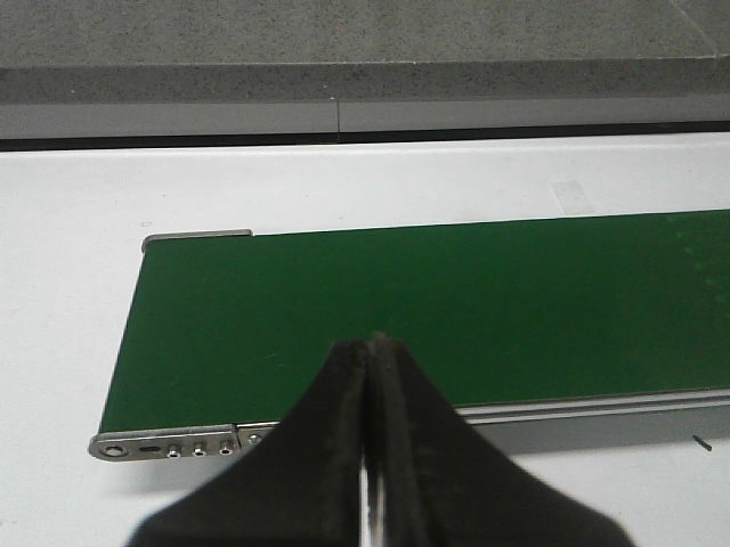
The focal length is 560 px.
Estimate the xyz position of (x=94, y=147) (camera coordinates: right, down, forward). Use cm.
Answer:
(-28.8, -10.7, 59.7)

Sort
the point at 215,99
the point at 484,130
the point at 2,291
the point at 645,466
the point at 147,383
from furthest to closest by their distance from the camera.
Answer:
the point at 484,130 > the point at 215,99 > the point at 2,291 > the point at 645,466 > the point at 147,383

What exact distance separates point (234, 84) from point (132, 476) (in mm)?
359

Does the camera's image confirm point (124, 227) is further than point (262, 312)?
Yes

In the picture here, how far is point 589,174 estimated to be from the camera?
572mm

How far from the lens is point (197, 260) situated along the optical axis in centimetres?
40.0

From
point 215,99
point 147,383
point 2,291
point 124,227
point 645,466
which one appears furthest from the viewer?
point 215,99

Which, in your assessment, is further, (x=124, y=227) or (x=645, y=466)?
(x=124, y=227)

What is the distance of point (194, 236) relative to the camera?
1.360 feet

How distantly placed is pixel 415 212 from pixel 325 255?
155 millimetres

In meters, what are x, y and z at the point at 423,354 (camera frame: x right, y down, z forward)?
(0.036, 0.066, 0.347)

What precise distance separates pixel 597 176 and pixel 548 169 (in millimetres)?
48

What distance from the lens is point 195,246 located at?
1.341 ft

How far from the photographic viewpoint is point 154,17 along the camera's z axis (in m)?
0.591

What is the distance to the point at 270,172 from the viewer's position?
57.2 cm

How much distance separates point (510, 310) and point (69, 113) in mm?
477

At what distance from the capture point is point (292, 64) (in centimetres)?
53.2

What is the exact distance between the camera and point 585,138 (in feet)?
2.017

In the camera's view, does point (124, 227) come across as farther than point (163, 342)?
Yes

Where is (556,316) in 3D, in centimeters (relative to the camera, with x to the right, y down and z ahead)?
(12.4, 4.4, 36.6)

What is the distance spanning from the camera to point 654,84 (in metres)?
0.565

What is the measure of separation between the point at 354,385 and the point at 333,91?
1.633 ft

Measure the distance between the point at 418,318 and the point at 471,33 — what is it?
345 mm
